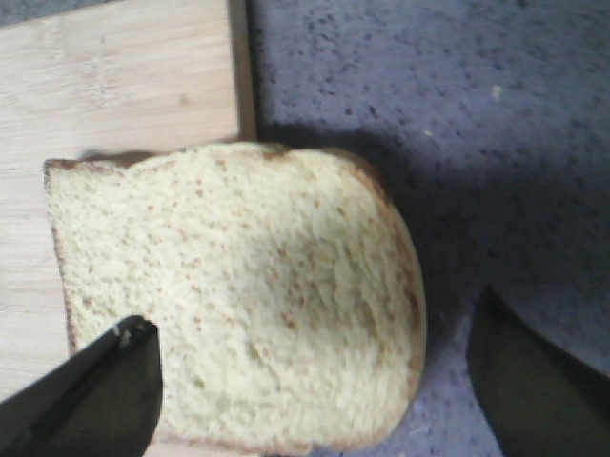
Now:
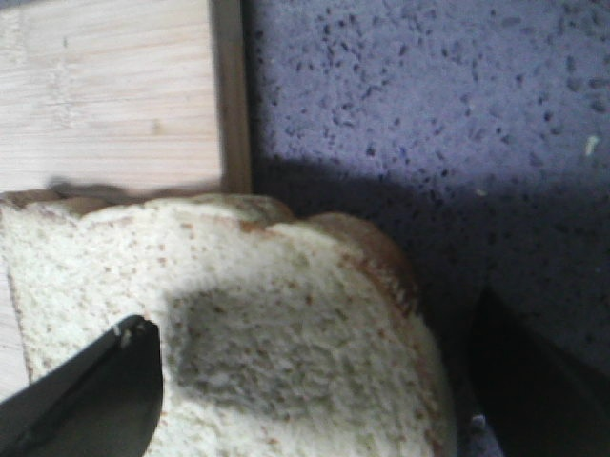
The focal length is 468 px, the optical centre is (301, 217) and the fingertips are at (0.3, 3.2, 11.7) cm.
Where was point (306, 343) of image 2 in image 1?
[316, 238]
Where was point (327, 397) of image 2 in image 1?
[332, 277]
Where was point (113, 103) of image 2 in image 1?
[145, 84]
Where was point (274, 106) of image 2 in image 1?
[272, 84]
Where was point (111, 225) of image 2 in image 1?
[156, 170]
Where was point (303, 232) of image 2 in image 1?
[311, 154]
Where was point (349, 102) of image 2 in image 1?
[330, 76]
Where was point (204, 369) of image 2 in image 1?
[234, 275]
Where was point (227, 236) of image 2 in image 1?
[253, 165]
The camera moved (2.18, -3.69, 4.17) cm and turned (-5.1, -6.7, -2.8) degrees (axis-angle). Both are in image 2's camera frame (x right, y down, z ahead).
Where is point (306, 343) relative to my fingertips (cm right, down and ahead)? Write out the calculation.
Same point in image 1: (316, 238)
Lens distortion: small
With the camera's turn undone = (316, 238) rotated by (5.1, 6.7, 2.8) degrees = (371, 198)
Disparity in y = 198 - 343 = -145 px
Pixels from centre = 198 - 217 = -19 px
Depth = (focal length * move down - pixels from centre * move ahead) / disparity = (468 * (-3.69) - (-19) * 4.17) / (-145) = (-1726.92 - (-79.23)) / (-145) = -1647.69 / (-145) = 11.4 cm
Right of the camera = (x - centre x) * depth / focal length = (306 - 301) * 11.4 / 468 = 0.1 cm
Down from the camera = (y - centre y) * depth / focal length = (343 - 217) * 11.4 / 468 = 3.1 cm
From the fingertips = (right, down, depth) - fingertips = (0.1, 3.1, 11.4) - (0.3, 3.2, 11.7) = (-0.2, -0.1, -0.3) cm
Between the fingers? yes
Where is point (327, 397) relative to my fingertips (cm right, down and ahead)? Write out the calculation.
Same point in image 1: (332, 277)
Lens distortion: small
With the camera's turn undone = (332, 277) rotated by (5.1, 6.7, 2.8) degrees = (385, 238)
Disparity in y = 238 - 397 = -159 px
Pixels from centre = 238 - 217 = 21 px
Depth = (focal length * move down - pixels from centre * move ahead) / disparity = (468 * (-3.69) - 21 * 4.17) / (-159) = (-1726.92 - 87.57) / (-159) = -1814.49 / (-159) = 11.4 cm
Right of the camera = (x - centre x) * depth / focal length = (327 - 301) * 11.4 / 468 = 0.6 cm
Down from the camera = (y - centre y) * depth / focal length = (397 - 217) * 11.4 / 468 = 4.4 cm
From the fingertips = (right, down, depth) - fingertips = (0.6, 4.4, 11.4) - (0.3, 3.2, 11.7) = (0.3, 1.2, -0.3) cm
Between the fingers? maybe
